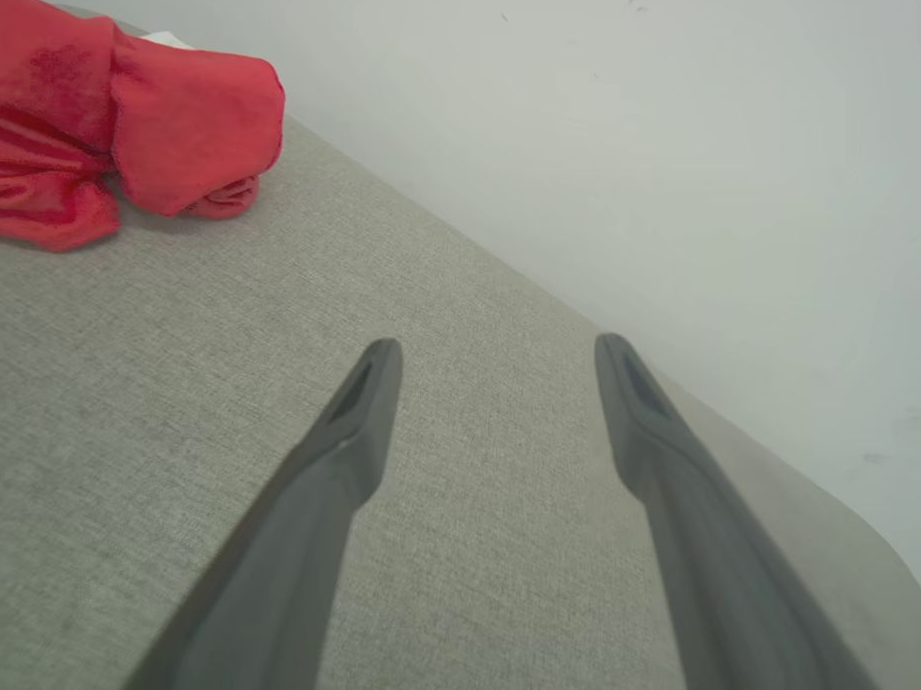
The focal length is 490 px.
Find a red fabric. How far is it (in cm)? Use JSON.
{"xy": [38, 103], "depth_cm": 18.3}
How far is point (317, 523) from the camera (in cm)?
6.6
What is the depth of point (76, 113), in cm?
19.4
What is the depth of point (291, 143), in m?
0.39
